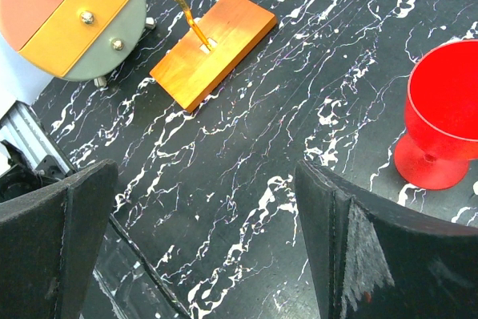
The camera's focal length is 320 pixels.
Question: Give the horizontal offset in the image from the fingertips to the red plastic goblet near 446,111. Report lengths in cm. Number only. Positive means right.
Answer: 22.2

